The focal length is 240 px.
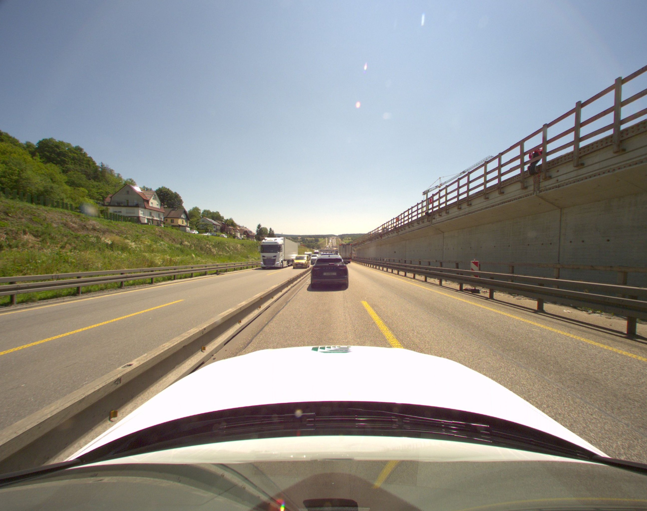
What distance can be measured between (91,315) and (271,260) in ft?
77.5

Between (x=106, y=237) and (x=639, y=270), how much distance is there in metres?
30.7

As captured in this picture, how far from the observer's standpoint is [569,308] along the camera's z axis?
22.6 feet

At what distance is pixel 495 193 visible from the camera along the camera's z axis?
12.2 metres

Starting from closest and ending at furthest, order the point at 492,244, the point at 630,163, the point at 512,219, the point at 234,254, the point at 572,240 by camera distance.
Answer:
the point at 630,163, the point at 572,240, the point at 512,219, the point at 492,244, the point at 234,254

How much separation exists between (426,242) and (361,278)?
10.6 meters

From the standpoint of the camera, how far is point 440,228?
1954 centimetres

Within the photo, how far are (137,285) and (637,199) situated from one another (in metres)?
20.5

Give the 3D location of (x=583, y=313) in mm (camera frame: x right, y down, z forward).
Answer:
(6578, 1513, 6228)

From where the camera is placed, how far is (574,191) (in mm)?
8619

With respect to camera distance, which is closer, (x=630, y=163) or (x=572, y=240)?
(x=630, y=163)

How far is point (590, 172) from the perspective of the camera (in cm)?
773

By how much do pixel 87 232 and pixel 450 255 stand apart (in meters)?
29.9

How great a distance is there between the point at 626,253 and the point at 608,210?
152 centimetres

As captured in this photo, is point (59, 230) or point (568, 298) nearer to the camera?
point (568, 298)

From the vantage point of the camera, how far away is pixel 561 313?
20.4ft

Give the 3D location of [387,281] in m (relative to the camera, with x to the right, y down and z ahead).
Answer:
(3.51, 1.59, 14.35)

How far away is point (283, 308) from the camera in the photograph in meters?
7.15

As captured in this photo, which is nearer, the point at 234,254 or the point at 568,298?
the point at 568,298

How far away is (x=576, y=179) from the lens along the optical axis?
821cm

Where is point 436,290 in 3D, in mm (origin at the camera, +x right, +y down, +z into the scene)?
(4723, 1552, 10572)

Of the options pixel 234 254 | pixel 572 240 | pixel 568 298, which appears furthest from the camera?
pixel 234 254

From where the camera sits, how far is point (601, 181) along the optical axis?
7.61 m
